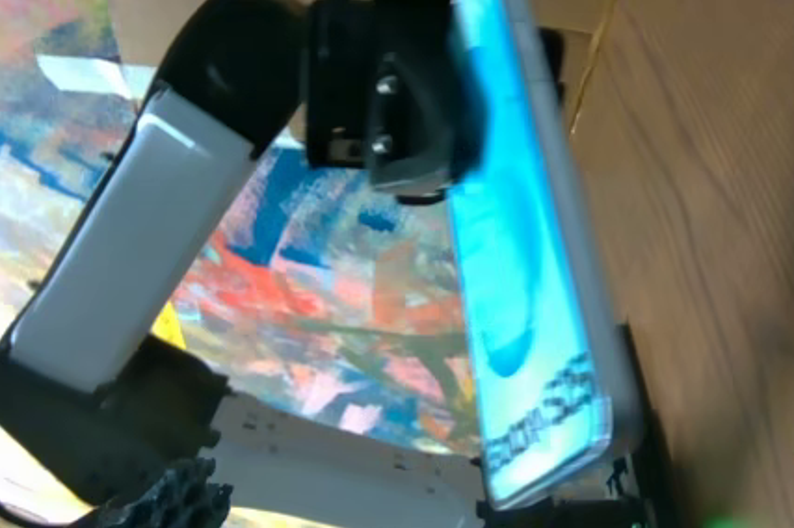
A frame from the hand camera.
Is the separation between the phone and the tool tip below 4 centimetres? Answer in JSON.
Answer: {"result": true}
